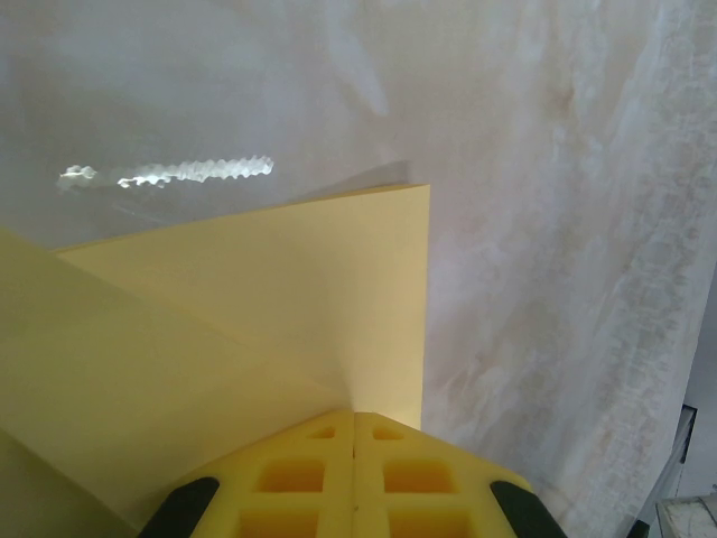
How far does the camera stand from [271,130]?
67 mm

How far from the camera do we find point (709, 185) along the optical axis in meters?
0.31

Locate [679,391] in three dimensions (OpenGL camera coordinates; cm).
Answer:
(32.2, -11.7, -42.8)

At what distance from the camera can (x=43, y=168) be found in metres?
0.05

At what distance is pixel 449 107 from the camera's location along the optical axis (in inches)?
3.72

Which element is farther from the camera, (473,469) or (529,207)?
(529,207)

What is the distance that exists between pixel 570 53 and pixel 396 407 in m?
0.11

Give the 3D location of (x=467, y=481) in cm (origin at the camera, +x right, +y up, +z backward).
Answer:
(1.7, -3.0, -6.4)

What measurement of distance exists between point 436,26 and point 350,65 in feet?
0.08

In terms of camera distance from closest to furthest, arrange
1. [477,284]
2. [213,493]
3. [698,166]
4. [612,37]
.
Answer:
[213,493] → [477,284] → [612,37] → [698,166]

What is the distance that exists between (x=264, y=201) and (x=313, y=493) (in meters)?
0.04

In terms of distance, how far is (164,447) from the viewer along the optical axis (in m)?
0.07

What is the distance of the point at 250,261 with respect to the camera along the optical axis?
0.225 feet

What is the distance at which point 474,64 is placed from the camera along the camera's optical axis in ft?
0.32

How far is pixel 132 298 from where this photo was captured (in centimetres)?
5.8

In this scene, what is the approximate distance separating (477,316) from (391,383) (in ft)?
0.12

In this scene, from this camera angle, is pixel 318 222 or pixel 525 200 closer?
pixel 318 222
